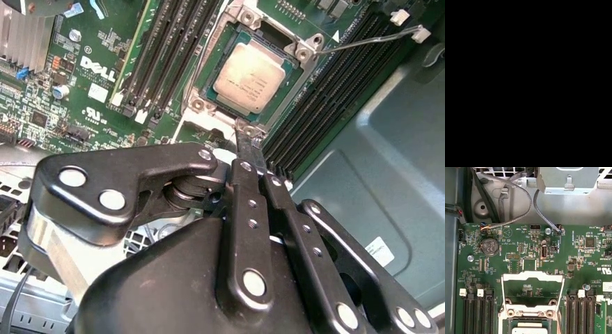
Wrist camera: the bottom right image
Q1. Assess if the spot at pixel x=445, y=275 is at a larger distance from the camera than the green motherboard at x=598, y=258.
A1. No.

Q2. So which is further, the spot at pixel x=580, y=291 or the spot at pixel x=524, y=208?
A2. The spot at pixel x=524, y=208.

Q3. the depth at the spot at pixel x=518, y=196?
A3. ~26.0 cm.

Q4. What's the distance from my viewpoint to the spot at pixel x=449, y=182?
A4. ~21.4 cm.

